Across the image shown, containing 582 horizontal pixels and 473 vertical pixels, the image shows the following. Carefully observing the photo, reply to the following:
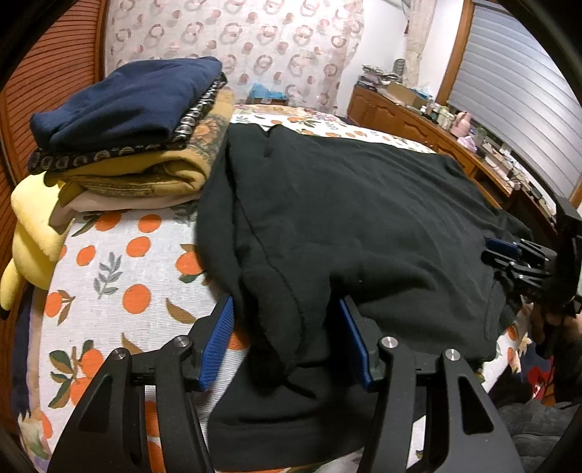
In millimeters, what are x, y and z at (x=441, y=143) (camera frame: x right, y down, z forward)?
(1042, -686, 1138)

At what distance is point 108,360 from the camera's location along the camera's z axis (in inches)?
2.21

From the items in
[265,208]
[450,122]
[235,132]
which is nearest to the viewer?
[265,208]

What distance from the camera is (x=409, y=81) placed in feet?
4.795

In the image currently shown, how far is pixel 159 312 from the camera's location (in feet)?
0.377

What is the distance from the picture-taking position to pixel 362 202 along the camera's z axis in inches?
7.55

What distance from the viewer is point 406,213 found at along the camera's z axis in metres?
0.199

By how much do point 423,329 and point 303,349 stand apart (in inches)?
3.35

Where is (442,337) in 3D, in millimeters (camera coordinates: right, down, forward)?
(109, 64, 121)

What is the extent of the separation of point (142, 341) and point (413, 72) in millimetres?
2485

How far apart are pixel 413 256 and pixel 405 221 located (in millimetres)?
39

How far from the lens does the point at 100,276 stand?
11.7 cm

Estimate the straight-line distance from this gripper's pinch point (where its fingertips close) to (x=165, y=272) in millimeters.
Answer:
82

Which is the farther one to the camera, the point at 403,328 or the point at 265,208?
the point at 265,208

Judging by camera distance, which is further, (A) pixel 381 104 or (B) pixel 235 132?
(A) pixel 381 104

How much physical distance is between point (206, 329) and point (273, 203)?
0.107 metres

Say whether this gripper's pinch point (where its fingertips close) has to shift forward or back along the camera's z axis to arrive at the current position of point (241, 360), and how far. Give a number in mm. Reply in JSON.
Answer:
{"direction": "back", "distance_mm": 21}

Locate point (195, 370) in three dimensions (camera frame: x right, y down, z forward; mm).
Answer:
(-31, 42, 63)

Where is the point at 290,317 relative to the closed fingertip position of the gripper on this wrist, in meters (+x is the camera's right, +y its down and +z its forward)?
(0.002, -0.002, -0.031)

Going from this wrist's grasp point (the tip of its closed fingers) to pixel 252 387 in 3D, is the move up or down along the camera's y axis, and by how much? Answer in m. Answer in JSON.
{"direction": "down", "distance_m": 0.038}

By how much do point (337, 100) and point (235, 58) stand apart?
1.075 metres

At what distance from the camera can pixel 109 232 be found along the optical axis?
0.142 m

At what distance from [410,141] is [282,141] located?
0.405 m

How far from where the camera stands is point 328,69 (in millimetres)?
1612

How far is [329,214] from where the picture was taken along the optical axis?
0.563ft

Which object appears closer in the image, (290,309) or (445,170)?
(290,309)

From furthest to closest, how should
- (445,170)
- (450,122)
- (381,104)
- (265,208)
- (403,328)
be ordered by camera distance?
(381,104)
(450,122)
(445,170)
(265,208)
(403,328)
